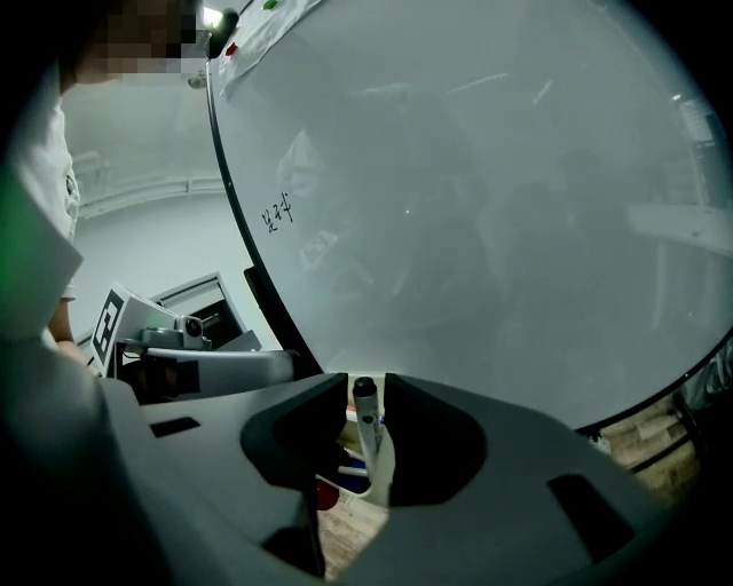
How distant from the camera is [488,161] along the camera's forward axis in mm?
71

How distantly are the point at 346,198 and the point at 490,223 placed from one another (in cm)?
9.6

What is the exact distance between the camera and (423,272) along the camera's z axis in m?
0.11

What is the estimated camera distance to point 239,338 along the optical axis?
1.59m

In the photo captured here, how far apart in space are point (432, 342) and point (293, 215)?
160 mm

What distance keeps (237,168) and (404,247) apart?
0.23 m

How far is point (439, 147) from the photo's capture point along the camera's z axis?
0.261 feet

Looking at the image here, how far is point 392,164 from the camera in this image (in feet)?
0.31

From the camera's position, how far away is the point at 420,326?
0.13 m

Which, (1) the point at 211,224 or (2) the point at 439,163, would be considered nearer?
(2) the point at 439,163

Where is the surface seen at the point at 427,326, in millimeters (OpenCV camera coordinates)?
(46, 27, 123)

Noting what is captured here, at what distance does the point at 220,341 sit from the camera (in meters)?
1.68

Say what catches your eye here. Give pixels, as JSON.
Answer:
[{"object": "marker", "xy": [368, 426]}]

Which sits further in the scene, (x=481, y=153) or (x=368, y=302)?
(x=368, y=302)

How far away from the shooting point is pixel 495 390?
0.12 meters

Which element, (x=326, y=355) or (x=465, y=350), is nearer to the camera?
(x=465, y=350)

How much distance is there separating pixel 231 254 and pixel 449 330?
2.56 metres

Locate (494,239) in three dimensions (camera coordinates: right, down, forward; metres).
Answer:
(0.074, -0.029, 0.085)
